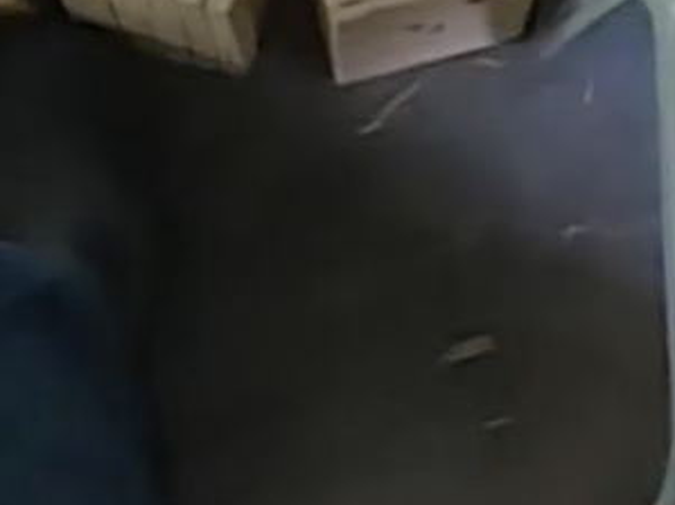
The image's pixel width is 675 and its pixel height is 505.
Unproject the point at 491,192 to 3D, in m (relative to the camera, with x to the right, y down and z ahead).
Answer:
(0.071, -0.028, 0.750)

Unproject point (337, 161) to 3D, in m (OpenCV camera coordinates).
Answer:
(0.000, -0.042, 0.745)

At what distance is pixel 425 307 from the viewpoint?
2.436 feet

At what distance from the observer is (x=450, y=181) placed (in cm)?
75.0

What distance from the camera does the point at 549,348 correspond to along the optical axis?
0.744 metres

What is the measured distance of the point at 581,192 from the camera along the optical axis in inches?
29.40

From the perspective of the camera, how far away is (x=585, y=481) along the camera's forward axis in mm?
738

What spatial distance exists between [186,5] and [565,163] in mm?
195

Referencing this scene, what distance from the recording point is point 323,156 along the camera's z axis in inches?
29.31

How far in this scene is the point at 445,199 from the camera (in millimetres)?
750

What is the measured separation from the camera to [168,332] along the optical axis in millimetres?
699

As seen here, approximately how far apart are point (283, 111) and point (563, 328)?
0.162 meters

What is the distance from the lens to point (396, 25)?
26.88 inches

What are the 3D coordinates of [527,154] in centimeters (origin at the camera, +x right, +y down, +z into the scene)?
(8.8, -4.6, 75.1)
